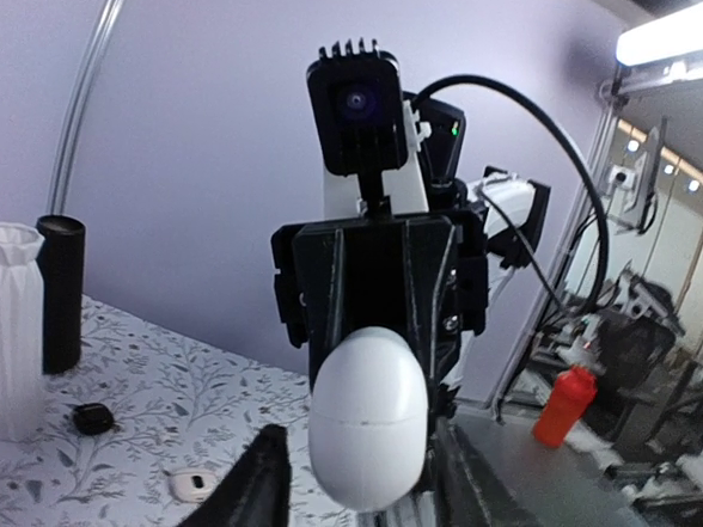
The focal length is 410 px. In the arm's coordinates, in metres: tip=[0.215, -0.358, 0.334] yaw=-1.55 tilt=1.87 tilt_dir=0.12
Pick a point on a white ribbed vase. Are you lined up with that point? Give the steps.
White ribbed vase: pixel (11, 279)
Going straight down, the gripper lands at: (361, 441)
Gap right in the image ≈ -0.305 m
Gap up in the image ≈ 0.187 m
Image right, in the arm's axes = (cos(yaw), sin(yaw)) = (cos(-1.55), sin(-1.55)) = (0.021, -1.000)
Image up, in the arm's axes = (-sin(yaw), cos(yaw)) = (1.000, 0.021)
Move = gap right × image right + gap up × image up = -0.305 × (0.021, -1.000) + 0.187 × (1.000, 0.021) = (0.181, 0.309) m
Target = tip + move = (0.215, -0.358) + (0.181, 0.309) = (0.396, -0.049) m
Length of the move = √(0.181² + 0.309²) = 0.358 m
Lined up (within 0.02 m)? 0.358 ≥ 0.02, so no
